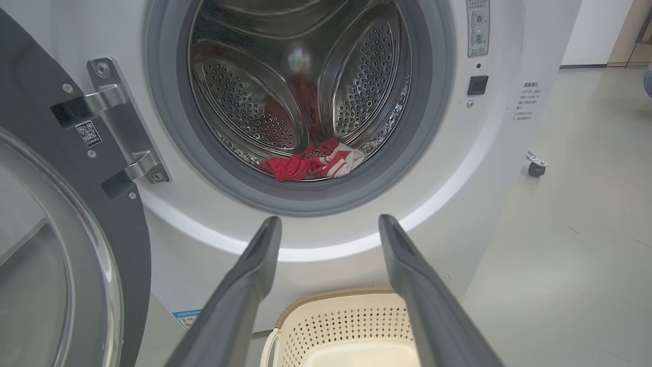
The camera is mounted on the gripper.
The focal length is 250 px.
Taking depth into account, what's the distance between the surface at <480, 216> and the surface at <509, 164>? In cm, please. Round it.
As the crow flies, the surface at <480, 216> to the surface at <509, 164> is 9 centimeters.
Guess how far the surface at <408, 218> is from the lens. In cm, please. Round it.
Along the camera's viewing axis, the surface at <408, 218> is 37 centimeters out.
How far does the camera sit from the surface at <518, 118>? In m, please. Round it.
Looking through the camera, the surface at <518, 118> is about 0.28 meters away.
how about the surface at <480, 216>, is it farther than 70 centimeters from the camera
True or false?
False
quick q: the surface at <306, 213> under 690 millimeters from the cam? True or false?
True
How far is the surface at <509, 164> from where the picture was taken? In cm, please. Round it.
From the viewpoint of this photo, the surface at <509, 164> is 32 centimeters away.
